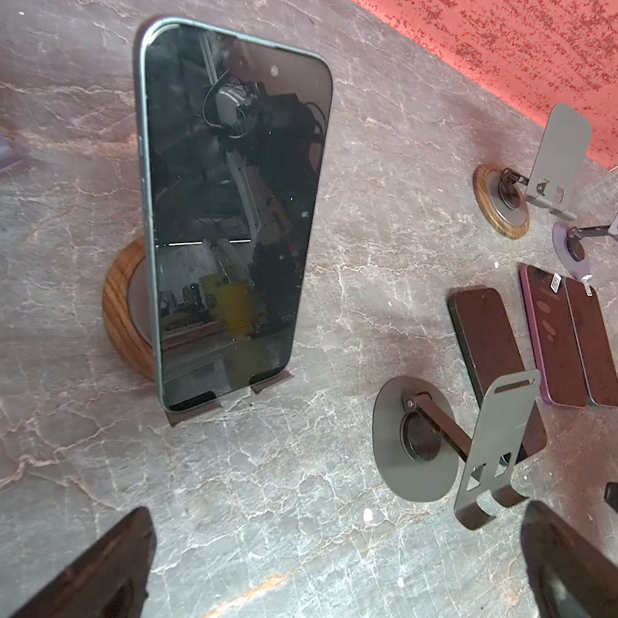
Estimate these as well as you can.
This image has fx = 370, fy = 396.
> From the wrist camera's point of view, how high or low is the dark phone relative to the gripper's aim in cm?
I'd say 5.5cm up.
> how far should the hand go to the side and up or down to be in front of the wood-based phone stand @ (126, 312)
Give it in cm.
Translate 10.8cm left and 0.1cm up.
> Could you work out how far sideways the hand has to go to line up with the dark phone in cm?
4.0cm left, more or less.
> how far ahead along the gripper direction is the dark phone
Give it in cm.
Estimated 8.3cm.
